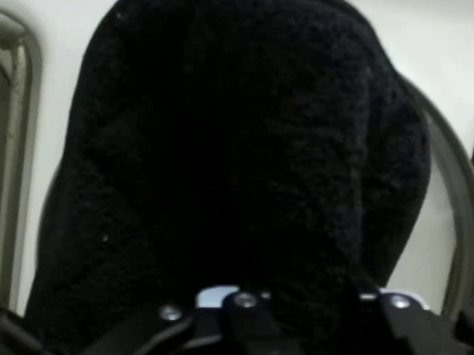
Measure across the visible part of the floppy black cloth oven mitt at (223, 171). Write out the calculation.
Actual size ≈ 10.5 cm
Opposite edges: (65, 145), (419, 205)
Size in the image = √((419 − 65)² + (205 − 145)²) = 359 px
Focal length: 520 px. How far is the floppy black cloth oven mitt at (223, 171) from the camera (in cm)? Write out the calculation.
Depth = focal length × actual size / size in the image = 520 × 10.5 / 359 = 15.2 cm
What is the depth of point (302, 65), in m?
0.133
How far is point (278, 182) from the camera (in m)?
0.138
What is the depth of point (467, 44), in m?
0.197
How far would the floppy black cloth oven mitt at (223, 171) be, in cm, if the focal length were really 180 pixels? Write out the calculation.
Depth = focal length × actual size / size in the image = 180 × 10.5 / 359 = 5.3 cm
